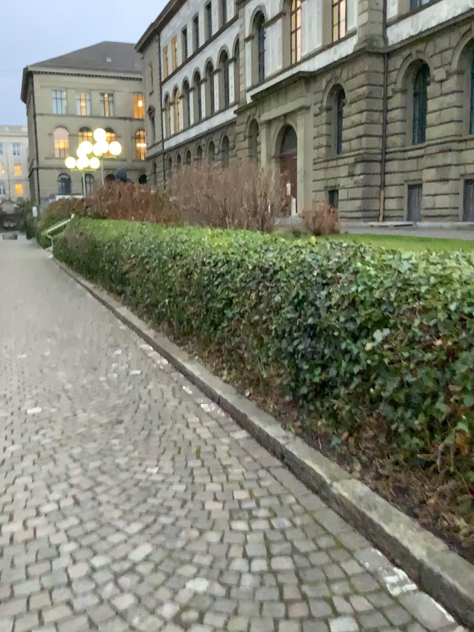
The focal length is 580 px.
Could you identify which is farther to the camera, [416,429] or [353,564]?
[416,429]

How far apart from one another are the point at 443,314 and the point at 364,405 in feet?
2.55

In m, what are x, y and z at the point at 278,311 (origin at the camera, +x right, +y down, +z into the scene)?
(0.31, -0.03, 4.28)

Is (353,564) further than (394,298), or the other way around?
(394,298)

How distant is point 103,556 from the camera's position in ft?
8.30

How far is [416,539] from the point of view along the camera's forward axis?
2.48 meters

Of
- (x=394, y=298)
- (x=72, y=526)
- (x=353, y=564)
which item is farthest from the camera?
(x=394, y=298)

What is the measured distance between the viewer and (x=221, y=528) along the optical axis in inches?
108

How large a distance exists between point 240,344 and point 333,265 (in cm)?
127

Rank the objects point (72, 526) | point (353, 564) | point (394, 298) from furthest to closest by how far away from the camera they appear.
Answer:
1. point (394, 298)
2. point (72, 526)
3. point (353, 564)

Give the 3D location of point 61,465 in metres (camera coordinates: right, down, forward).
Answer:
(-1.03, 0.88, 3.47)

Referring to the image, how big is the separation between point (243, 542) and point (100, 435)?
1.62m

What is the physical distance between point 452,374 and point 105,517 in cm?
177

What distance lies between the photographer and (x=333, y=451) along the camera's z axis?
3.35m

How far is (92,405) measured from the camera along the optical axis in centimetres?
454

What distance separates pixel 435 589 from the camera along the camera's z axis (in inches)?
86.8

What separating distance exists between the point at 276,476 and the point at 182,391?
1.76 m

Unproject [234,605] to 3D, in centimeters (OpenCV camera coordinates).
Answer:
(-1, 108, 221)

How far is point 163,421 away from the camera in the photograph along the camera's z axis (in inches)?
164

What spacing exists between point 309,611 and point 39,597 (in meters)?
1.03

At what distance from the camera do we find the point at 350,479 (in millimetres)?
2993

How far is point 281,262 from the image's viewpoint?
459cm
